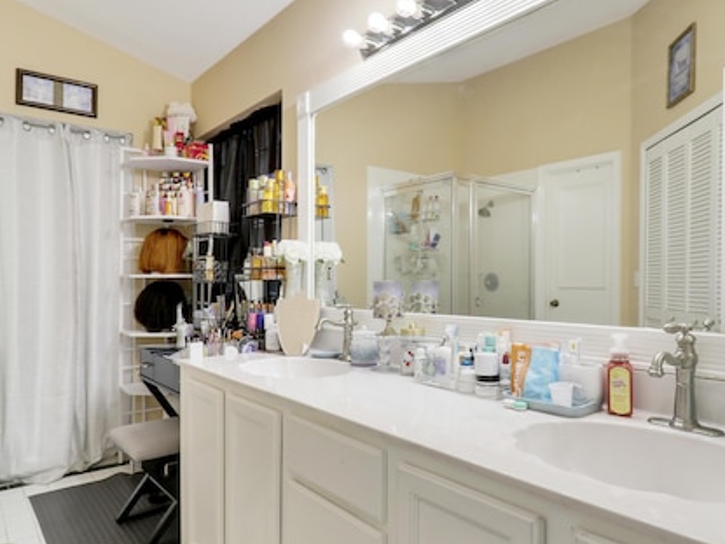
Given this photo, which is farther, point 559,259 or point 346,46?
point 346,46

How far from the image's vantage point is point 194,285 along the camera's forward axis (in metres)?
3.36

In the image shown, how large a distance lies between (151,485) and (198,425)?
3.87ft

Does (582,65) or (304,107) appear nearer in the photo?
(582,65)

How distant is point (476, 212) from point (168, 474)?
2006mm

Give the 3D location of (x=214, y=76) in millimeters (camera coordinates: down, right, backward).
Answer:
(-1236, -930, -3425)

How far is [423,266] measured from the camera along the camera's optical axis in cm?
193

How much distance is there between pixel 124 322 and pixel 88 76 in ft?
5.06

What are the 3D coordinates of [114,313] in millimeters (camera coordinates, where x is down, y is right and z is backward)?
(270, -1554, -3389)

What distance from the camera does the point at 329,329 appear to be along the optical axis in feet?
7.58

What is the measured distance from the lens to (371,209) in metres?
2.15

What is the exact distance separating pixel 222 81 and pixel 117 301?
153 cm

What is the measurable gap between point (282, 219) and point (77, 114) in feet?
5.34

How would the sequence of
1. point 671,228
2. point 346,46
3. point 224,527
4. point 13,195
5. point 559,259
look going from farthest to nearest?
point 13,195
point 346,46
point 224,527
point 559,259
point 671,228

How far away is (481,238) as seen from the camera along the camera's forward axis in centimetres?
168

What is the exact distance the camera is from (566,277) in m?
1.46

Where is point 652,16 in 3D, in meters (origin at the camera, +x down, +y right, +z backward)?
(-0.65, 0.74, -1.31)

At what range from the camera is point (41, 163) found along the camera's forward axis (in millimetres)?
3183

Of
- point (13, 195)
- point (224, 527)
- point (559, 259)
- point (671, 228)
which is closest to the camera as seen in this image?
point (671, 228)

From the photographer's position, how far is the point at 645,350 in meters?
1.26

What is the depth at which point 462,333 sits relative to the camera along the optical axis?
5.74ft

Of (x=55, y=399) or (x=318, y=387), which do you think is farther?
(x=55, y=399)

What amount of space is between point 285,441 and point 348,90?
4.85 ft
